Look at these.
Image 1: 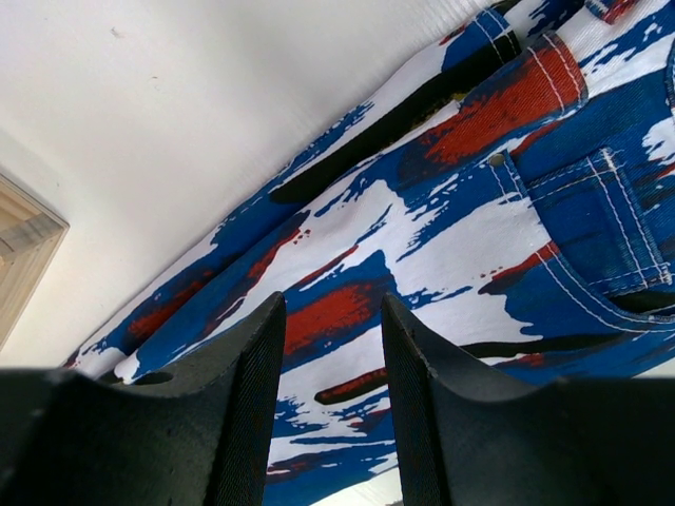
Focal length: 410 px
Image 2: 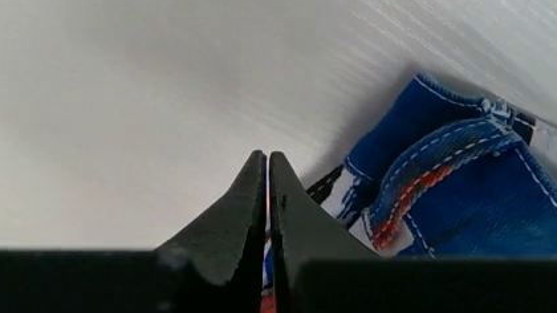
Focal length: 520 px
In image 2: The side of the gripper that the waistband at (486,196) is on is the right.
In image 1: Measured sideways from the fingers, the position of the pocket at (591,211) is 119 millimeters right.
